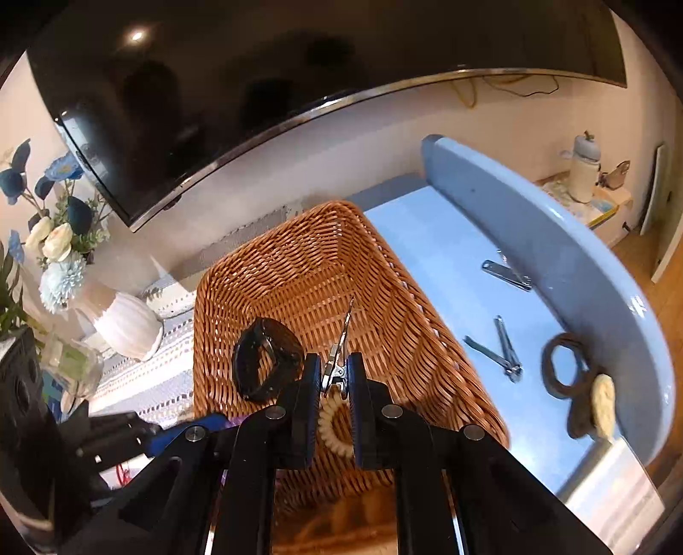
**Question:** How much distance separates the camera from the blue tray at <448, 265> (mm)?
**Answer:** 251

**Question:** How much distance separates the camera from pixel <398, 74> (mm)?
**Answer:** 182

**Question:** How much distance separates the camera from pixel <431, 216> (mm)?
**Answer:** 302

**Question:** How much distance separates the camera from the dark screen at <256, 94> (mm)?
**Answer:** 175

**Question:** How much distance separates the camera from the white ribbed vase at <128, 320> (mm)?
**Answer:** 296

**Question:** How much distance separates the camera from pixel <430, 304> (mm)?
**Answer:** 166

